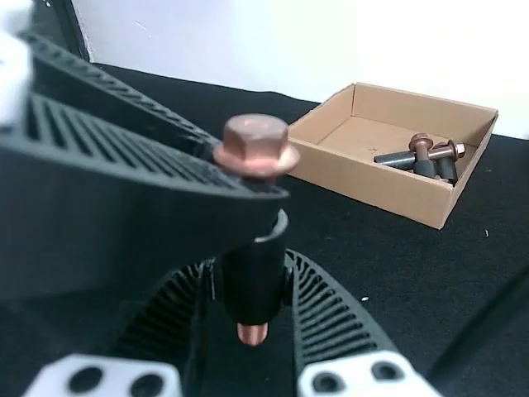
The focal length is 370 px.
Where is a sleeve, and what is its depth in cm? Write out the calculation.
Pixel: (249, 277)
Opposite edges: (220, 265), (284, 269)
Apparent size = √((284 - 220)² + (269 - 265)²) = 64 px
Actual size ≈ 2.0 cm
Distance = focal length × actual size / apparent size = 370 × 2.0 / 64 = 11.6 cm
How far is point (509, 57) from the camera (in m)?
0.37
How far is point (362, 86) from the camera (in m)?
0.43
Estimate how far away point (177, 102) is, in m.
0.52
